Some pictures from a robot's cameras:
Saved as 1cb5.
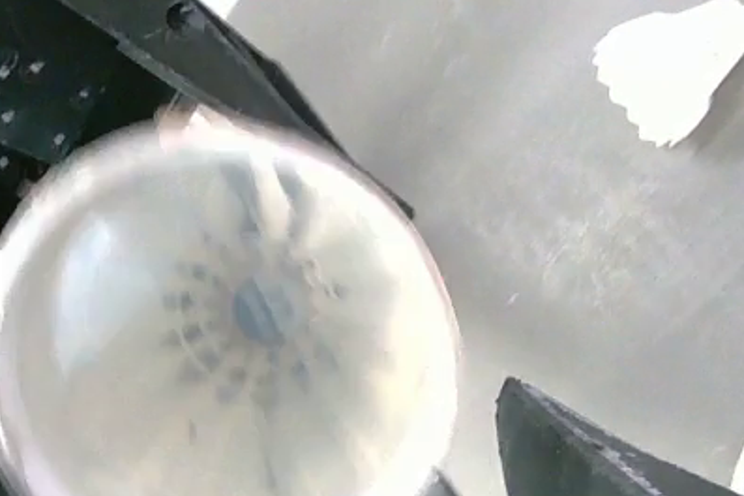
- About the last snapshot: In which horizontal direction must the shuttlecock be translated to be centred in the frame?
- left
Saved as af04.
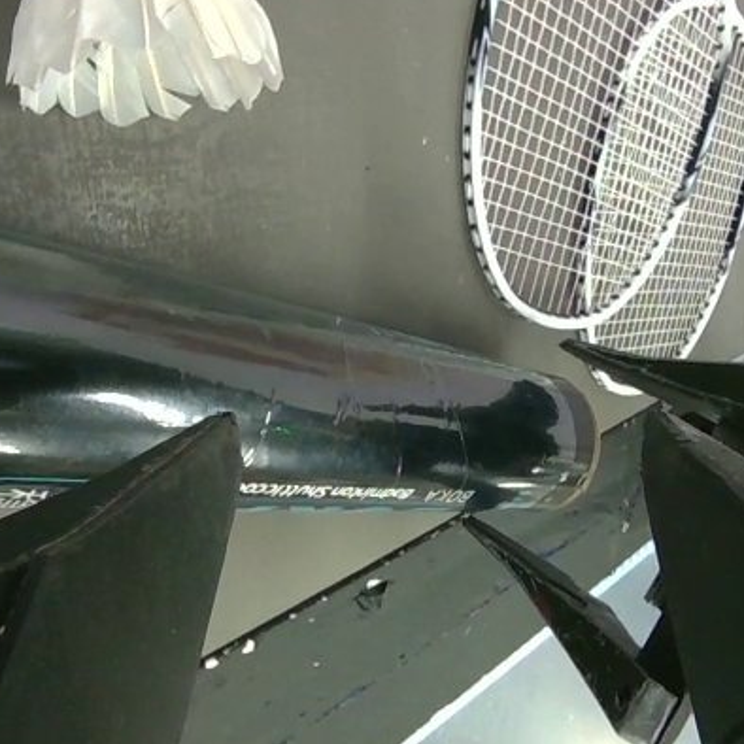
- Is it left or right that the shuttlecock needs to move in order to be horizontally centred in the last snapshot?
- right
